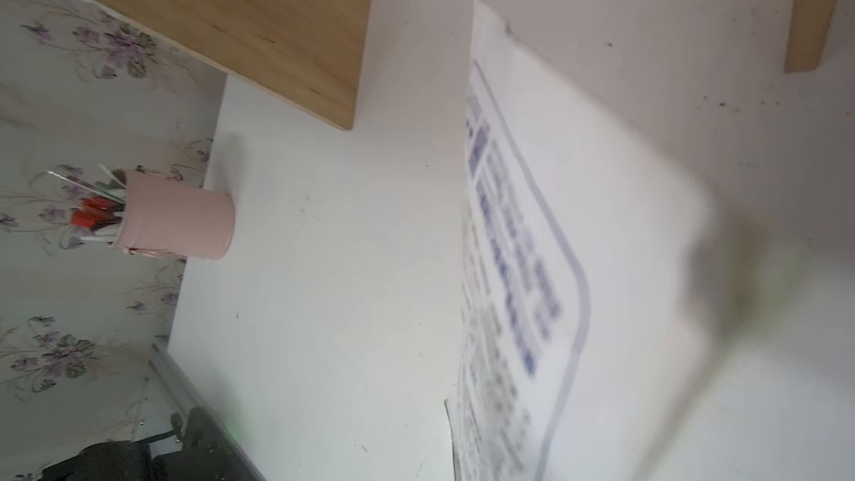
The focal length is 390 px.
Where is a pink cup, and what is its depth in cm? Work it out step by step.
Pixel: (179, 218)
Edge pixels: (170, 252), (184, 184)
Span in pixels = sqrt((184 - 170)^2 + (252 - 184)^2) = 69 px
Real span: about 8.4 cm
Depth = focal length * real span / span in pixels = 390 * 8.4 / 69 = 47.5 cm
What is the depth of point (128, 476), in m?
0.406
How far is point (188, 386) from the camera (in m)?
0.580
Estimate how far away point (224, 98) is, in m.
0.591
